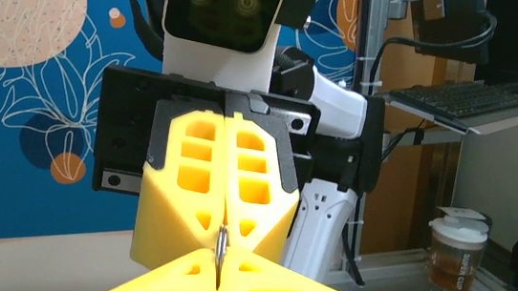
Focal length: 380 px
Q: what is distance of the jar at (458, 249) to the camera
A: It's roughly 27.8 in from the lens.
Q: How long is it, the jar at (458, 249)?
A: around 5.7 in
